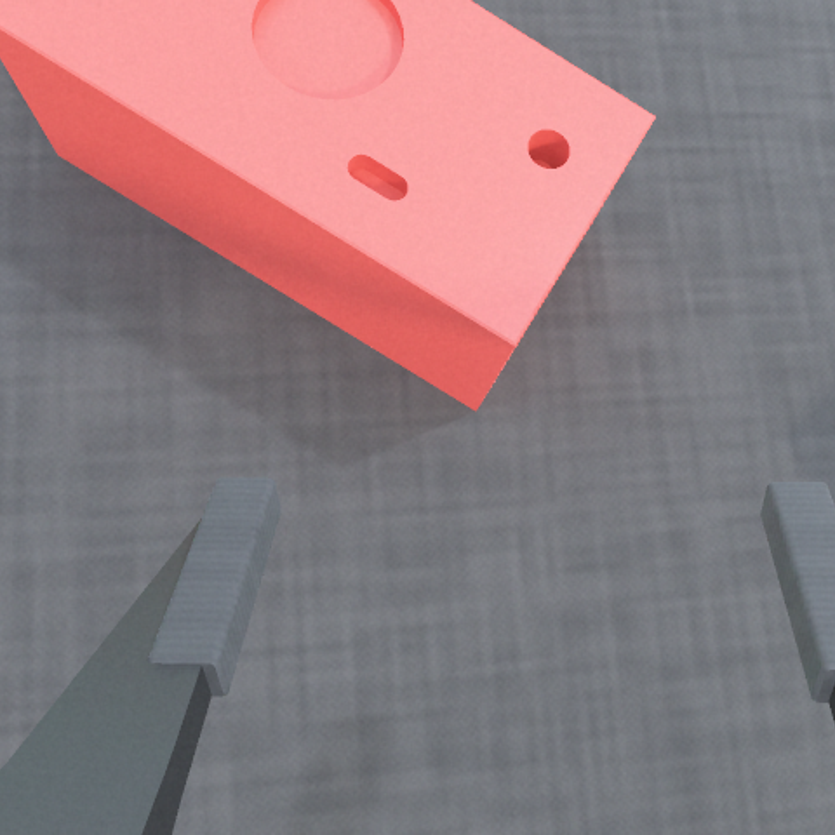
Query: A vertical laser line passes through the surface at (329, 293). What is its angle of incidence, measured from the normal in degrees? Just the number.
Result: 90
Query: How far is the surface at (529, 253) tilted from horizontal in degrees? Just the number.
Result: 0
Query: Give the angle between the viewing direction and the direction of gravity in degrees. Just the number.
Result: 14
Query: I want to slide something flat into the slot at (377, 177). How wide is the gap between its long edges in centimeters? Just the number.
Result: 0.5
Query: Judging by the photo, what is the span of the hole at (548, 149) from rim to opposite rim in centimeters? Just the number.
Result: 0.8
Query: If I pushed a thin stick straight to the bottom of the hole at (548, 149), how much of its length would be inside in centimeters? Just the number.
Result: 1.2
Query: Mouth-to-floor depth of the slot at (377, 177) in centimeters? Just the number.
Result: 0.6
